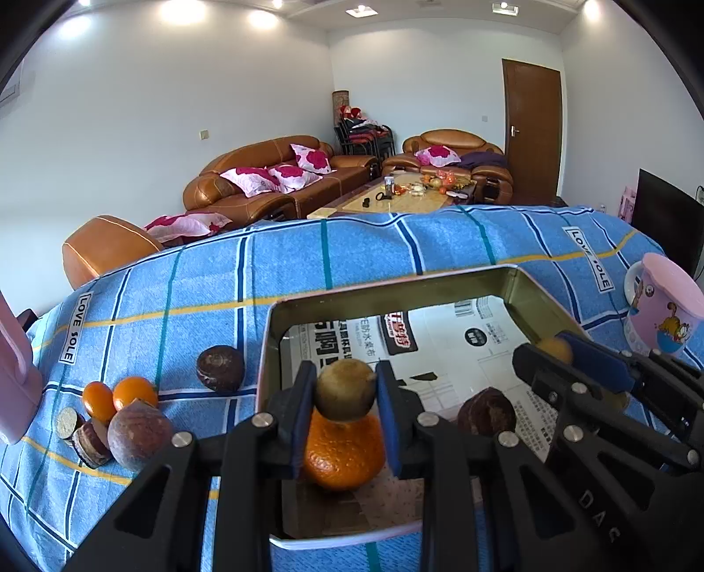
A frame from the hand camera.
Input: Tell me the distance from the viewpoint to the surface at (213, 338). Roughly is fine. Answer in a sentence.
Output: Looking through the camera, the surface at (213, 338) is about 21 centimetres away.
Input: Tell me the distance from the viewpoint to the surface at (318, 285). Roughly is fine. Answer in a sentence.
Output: Looking through the camera, the surface at (318, 285) is about 23 centimetres away.
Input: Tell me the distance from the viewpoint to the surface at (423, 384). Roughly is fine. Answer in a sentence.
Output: Looking through the camera, the surface at (423, 384) is about 17 centimetres away.
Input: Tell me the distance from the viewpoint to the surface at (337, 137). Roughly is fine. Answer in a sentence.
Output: Looking through the camera, the surface at (337, 137) is about 363 centimetres away.
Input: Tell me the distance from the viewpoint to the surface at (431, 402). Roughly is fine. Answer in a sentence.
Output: Looking through the camera, the surface at (431, 402) is about 16 centimetres away.
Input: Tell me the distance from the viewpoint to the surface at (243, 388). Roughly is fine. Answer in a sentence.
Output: Looking through the camera, the surface at (243, 388) is about 18 centimetres away.
